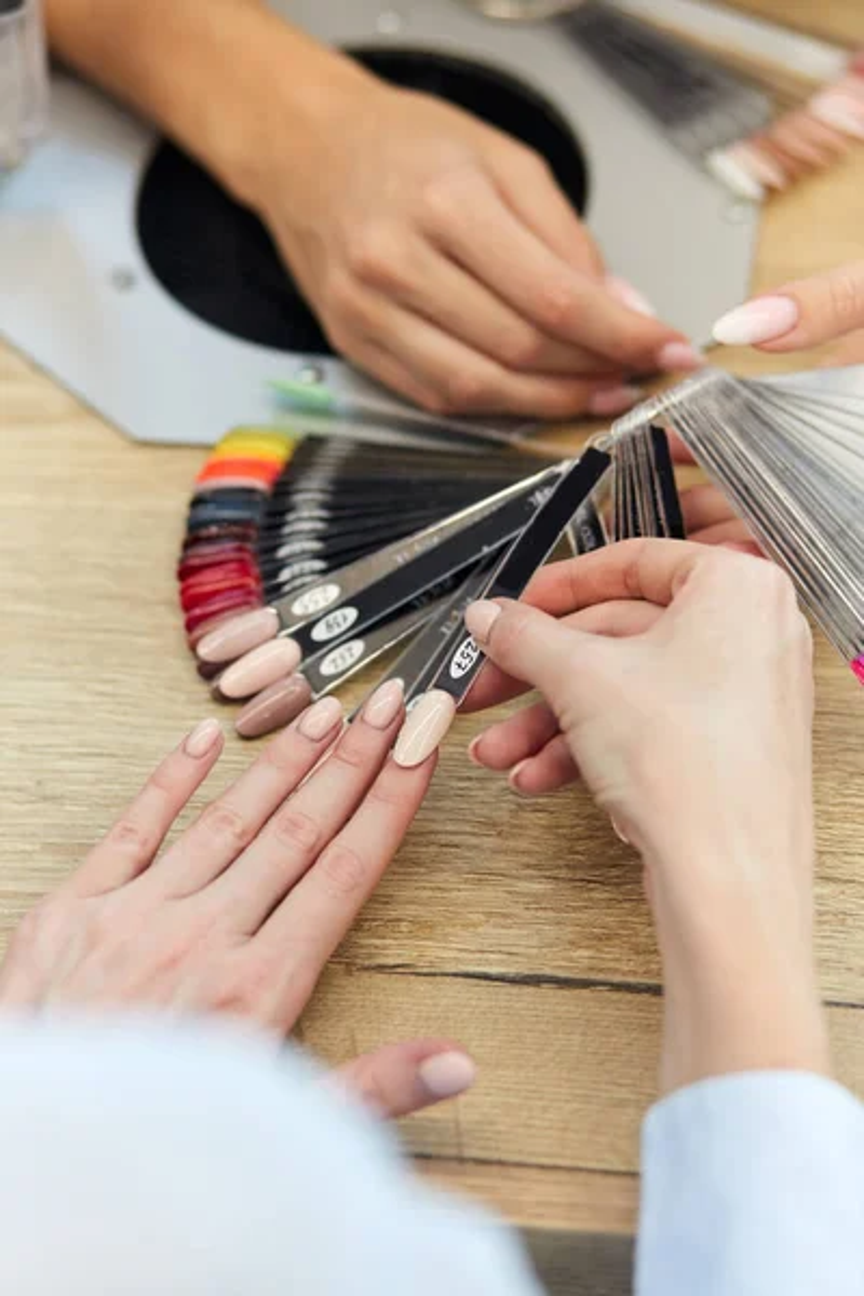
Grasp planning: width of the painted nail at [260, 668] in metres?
0.010 metres
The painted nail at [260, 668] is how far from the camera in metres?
0.541 metres
